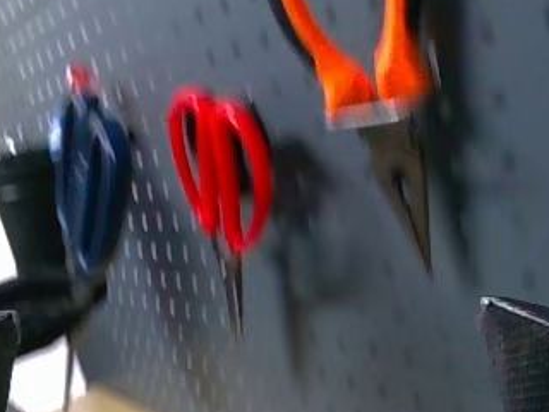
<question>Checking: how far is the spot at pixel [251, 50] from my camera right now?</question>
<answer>In camera coordinates, the spot at pixel [251, 50] has a depth of 35.8 centimeters.</answer>
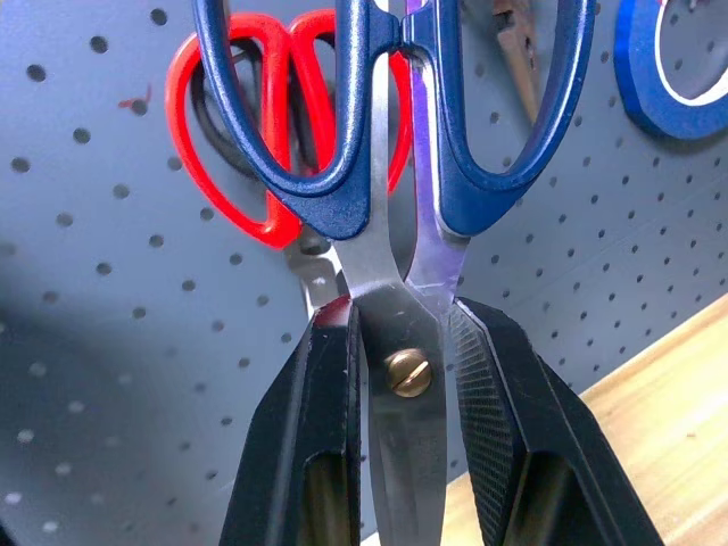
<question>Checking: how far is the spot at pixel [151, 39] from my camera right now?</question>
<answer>In camera coordinates, the spot at pixel [151, 39] has a depth of 16.2 centimeters.</answer>
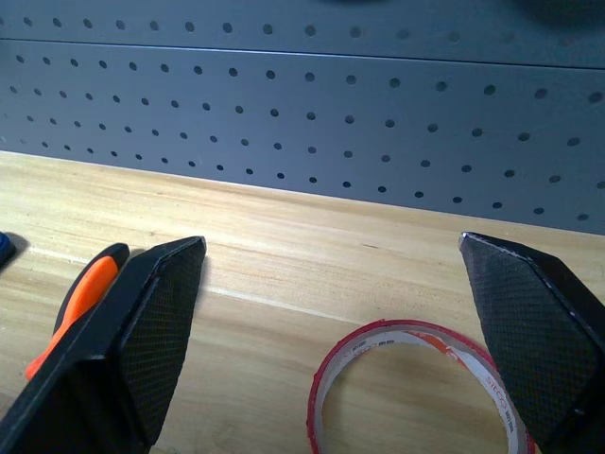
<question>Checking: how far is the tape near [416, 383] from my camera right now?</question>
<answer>In camera coordinates, the tape near [416, 383] has a depth of 16.9 centimeters.</answer>
